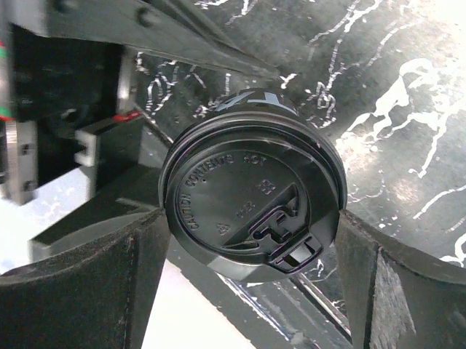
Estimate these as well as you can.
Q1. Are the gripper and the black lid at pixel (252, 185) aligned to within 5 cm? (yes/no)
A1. yes

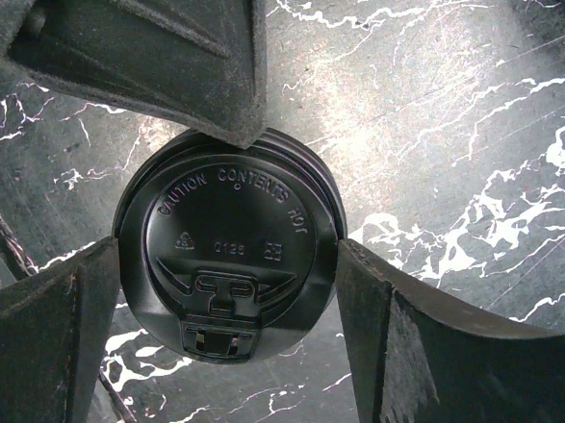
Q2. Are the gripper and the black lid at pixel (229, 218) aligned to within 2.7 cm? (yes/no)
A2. yes

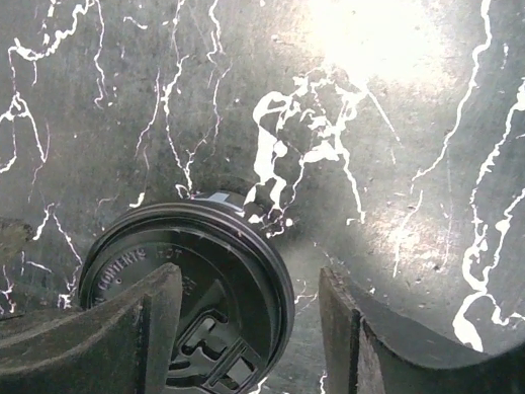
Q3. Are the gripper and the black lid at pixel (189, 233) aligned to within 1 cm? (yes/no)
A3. no

